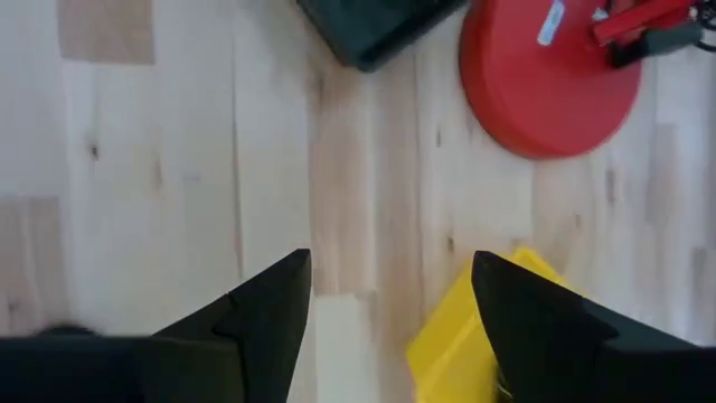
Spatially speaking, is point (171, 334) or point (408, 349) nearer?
point (171, 334)

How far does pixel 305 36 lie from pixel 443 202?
0.480 feet

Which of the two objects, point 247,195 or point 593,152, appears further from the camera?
point 593,152

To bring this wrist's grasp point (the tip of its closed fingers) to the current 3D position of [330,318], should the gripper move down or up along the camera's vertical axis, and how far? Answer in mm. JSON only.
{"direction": "down", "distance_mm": 59}

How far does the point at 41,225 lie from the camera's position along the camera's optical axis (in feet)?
0.65

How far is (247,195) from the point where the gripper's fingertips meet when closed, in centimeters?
14.5

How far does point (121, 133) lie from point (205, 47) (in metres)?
0.07

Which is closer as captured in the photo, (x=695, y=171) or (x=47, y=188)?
(x=47, y=188)

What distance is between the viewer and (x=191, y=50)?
0.21 metres

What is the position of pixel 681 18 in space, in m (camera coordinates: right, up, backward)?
(0.180, 0.103, -0.202)

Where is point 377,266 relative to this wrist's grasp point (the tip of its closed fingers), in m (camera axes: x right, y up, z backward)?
(0.002, -0.025, -0.144)

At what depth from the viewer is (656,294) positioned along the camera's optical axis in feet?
1.08

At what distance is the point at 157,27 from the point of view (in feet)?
0.69

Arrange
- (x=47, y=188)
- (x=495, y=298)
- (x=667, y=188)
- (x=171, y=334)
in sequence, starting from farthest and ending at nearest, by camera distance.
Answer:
(x=667, y=188) → (x=47, y=188) → (x=495, y=298) → (x=171, y=334)

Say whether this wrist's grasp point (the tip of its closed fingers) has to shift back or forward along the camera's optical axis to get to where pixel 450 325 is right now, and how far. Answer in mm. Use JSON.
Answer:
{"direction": "forward", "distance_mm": 119}

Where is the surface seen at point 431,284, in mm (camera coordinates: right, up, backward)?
(53, -59, -265)

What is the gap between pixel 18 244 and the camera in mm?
195

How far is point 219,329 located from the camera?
61mm

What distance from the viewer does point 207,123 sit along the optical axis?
0.22m

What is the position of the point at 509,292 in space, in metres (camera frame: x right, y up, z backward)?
(0.035, -0.021, -0.084)

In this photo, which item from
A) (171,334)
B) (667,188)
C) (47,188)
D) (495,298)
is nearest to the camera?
(171,334)

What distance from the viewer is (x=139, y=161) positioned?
210 mm

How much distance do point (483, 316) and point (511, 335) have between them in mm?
14

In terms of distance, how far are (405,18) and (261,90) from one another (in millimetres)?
111

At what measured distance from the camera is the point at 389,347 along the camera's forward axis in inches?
10.15

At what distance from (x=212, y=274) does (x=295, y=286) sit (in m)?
0.16

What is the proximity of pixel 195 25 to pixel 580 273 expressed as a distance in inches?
13.32
